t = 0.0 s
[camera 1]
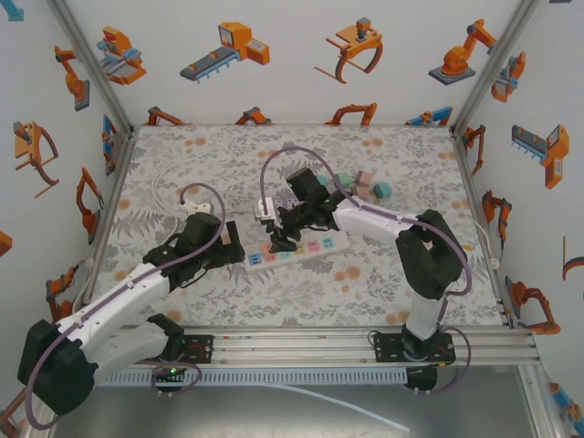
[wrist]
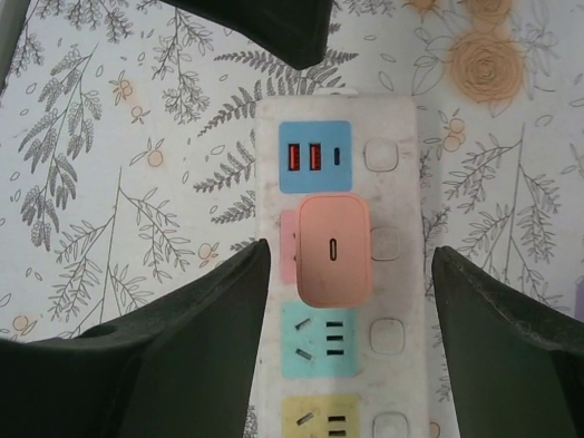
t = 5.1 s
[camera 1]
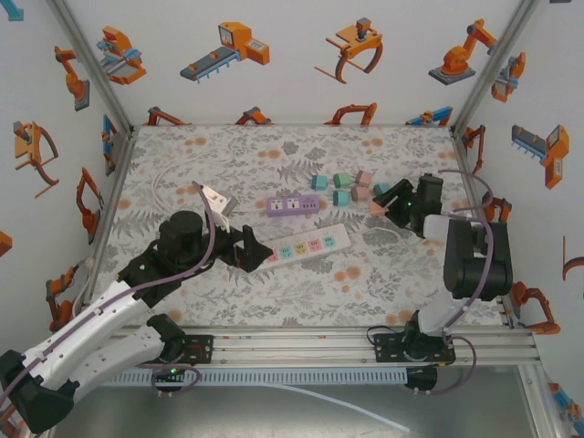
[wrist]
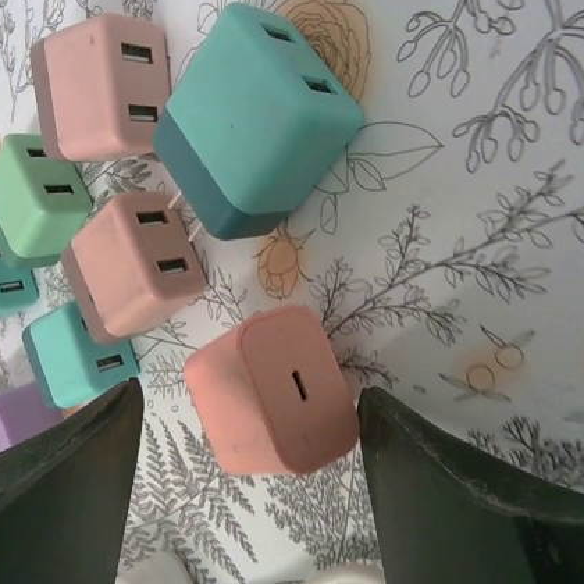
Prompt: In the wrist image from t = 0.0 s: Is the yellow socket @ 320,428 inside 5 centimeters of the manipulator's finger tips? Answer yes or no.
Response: No.

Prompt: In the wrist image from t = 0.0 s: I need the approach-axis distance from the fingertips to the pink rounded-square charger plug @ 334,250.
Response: Around 0.8 centimeters forward.

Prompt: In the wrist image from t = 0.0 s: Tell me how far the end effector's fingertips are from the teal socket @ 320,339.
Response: It measures 6.8 centimeters.

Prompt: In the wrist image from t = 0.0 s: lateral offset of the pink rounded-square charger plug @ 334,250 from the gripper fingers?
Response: My estimate is 0.6 centimeters to the left.

